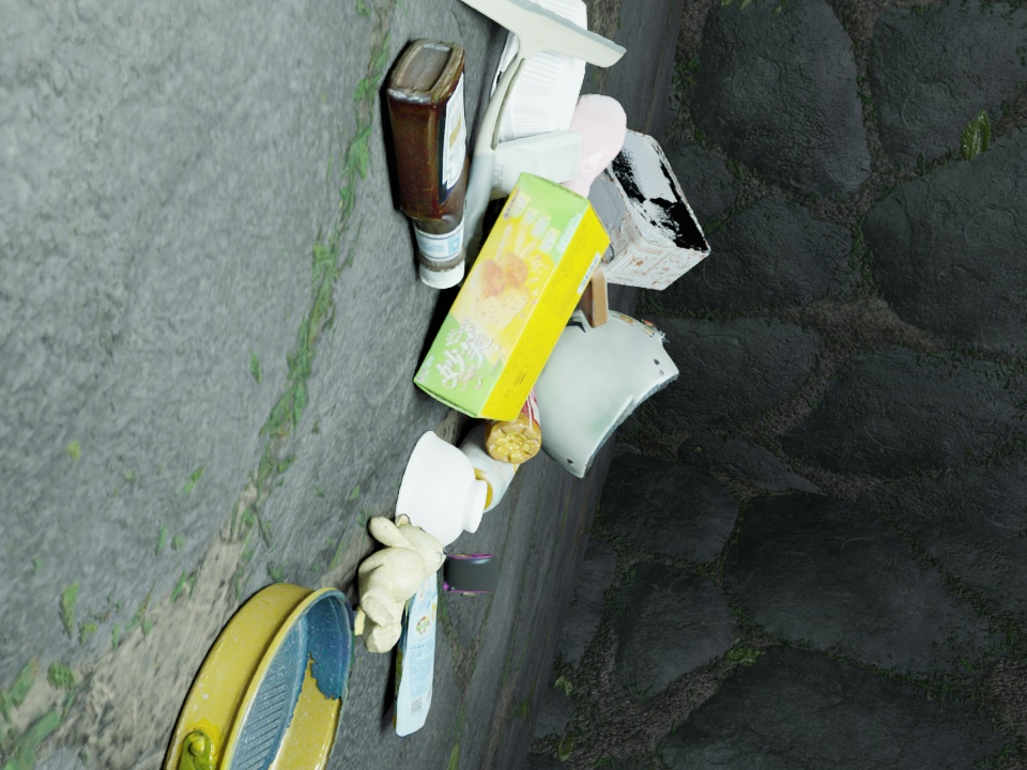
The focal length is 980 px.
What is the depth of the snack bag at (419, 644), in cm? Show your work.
Endpoints: (420, 584), (411, 734)
Physical size ≈ 15.1 cm
Apparent size = √((420 − 411)² + (734 − 584)²) = 150 px
Depth = focal length × physical size ÷ apparent size = 980 × 15.1 ÷ 150 = 98.7 cm
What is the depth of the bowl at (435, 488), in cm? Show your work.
Endpoints: (405, 468), (482, 515)
Physical size ≈ 8.6 cm
Apparent size = √((482 − 405)² + (515 − 468)²) = 90 px
Depth = focal length × physical size ÷ apparent size = 980 × 8.6 ÷ 90 = 93.6 cm
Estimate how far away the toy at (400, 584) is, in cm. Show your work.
Endpoints: (417, 526), (354, 633)
Physical size ≈ 10.2 cm
Apparent size = √((417 − 354)² + (633 − 526)²) = 124 px
Depth = focal length × physical size ÷ apparent size = 980 × 10.2 ÷ 124 = 80.6 cm
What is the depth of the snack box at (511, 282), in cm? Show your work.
Endpoints: (574, 192), (458, 410)
Physical size ≈ 22.7 cm
Apparent size = √((574 − 458)² + (410 − 192)²) = 247 px
Depth = focal length × physical size ÷ apparent size = 980 × 22.7 ÷ 247 = 90.1 cm
